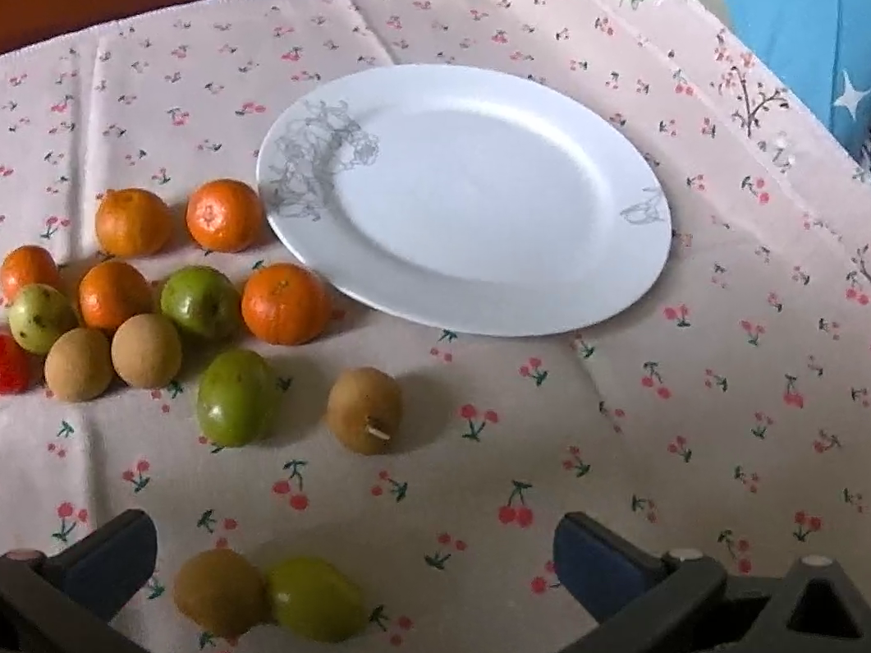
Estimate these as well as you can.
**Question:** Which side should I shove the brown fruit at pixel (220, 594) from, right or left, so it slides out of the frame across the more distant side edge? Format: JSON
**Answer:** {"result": "left"}

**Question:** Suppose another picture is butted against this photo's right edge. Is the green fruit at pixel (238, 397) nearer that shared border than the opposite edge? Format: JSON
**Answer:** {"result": "no"}

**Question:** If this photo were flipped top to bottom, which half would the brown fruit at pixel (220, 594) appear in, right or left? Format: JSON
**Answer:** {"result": "left"}

